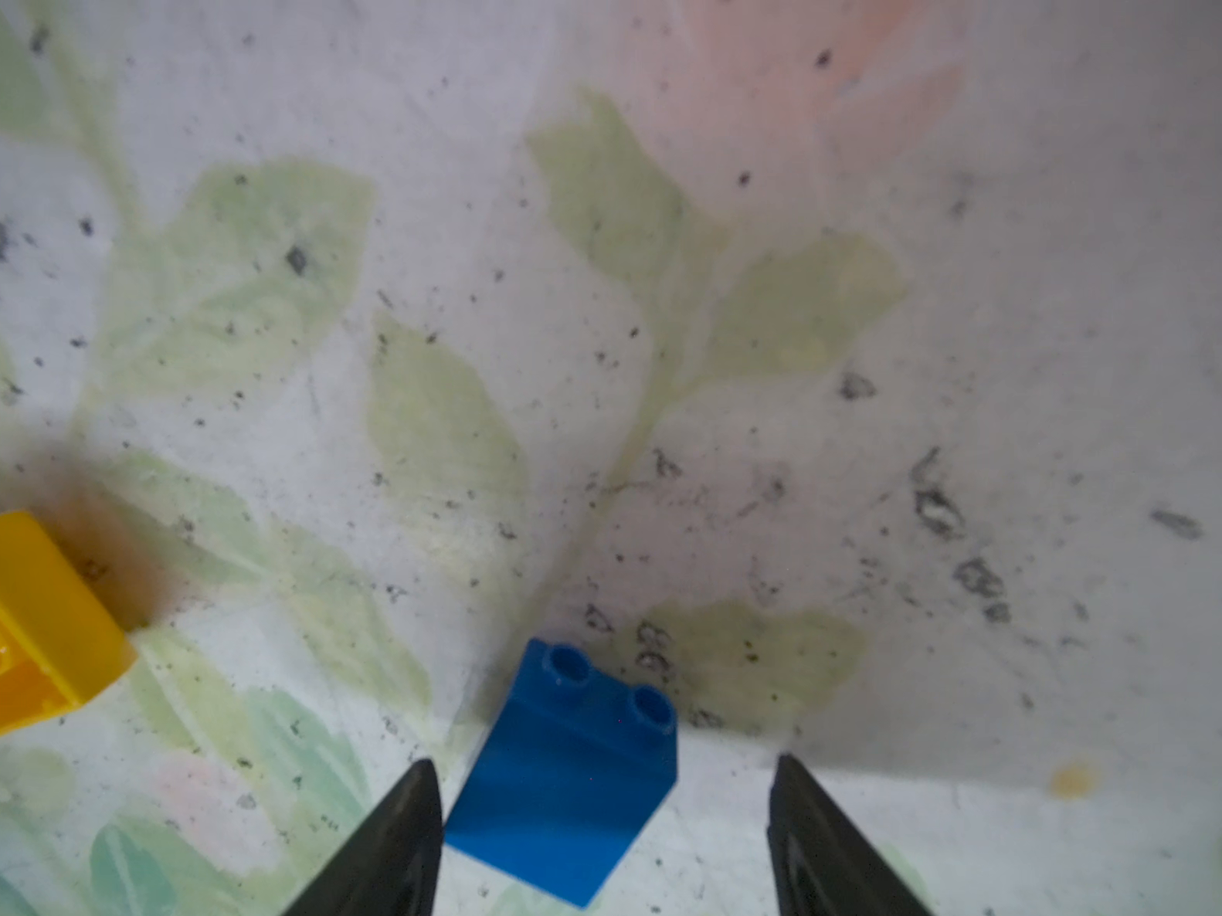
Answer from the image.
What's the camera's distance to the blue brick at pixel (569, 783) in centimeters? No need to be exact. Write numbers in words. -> nine centimetres
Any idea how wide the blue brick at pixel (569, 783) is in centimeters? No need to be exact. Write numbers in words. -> three centimetres
